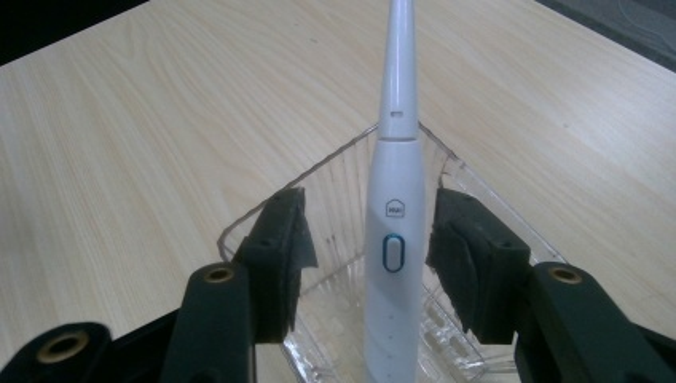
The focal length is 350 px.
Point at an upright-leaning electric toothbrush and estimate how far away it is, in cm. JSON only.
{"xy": [396, 203], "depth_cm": 13.0}
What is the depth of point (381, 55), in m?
0.325
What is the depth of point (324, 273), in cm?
22.0
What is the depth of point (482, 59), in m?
0.313
